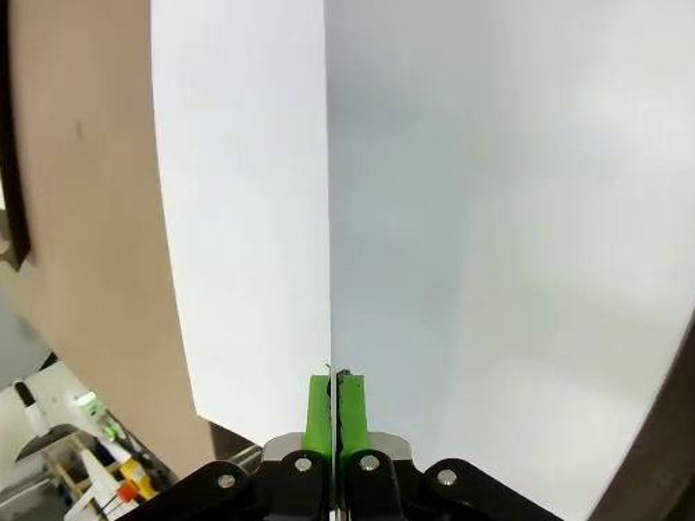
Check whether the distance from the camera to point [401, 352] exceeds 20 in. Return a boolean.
false
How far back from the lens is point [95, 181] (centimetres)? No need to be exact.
39 cm
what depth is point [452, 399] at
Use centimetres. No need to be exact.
21 cm
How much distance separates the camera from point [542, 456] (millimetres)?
191 mm
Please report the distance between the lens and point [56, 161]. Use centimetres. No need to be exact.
44 cm
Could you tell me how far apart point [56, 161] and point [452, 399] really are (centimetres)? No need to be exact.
44 cm
